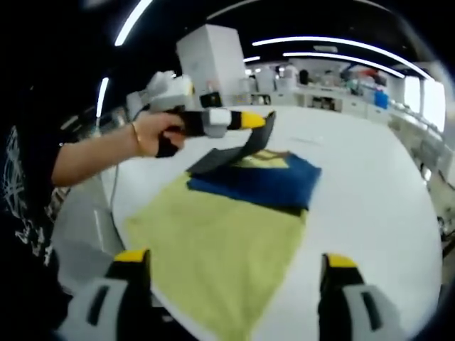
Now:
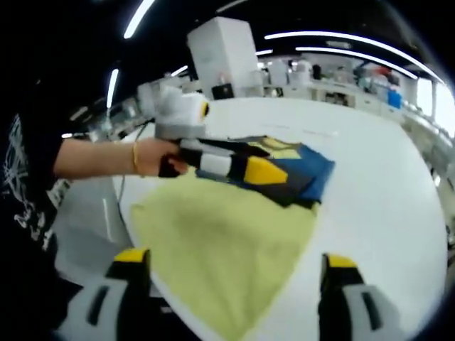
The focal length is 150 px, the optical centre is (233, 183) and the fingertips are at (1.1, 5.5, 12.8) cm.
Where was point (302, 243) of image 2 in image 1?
[292, 248]
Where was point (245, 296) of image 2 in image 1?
[241, 300]
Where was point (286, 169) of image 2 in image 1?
[274, 178]
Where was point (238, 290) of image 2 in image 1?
[234, 295]
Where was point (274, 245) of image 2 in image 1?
[266, 250]
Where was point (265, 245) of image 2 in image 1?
[257, 251]
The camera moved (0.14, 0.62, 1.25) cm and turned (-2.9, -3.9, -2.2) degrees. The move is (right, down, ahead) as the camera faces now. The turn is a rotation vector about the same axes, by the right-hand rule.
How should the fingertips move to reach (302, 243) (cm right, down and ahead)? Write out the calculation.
In image 1: (292, 248)
Lens distortion: too large to triangulate
Depth by eye ≈ 18.5 cm
Right of the camera ≈ 9.9 cm
Down from the camera ≈ 8.5 cm
Offset = (right, down, depth) − fingertips = (9.9, 8.5, 18.5) − (1.1, 5.5, 12.8) = (8.8, 3.0, 5.7) cm
Between the fingers? no
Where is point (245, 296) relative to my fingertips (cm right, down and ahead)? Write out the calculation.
In image 1: (241, 300)
Lens distortion: too large to triangulate
Depth by eye ≈ 14.7 cm
Right of the camera ≈ 1.5 cm
Down from the camera ≈ 13.9 cm
Offset = (right, down, depth) − fingertips = (1.5, 13.9, 14.7) − (1.1, 5.5, 12.8) = (0.4, 8.4, 1.9) cm
Between the fingers? no
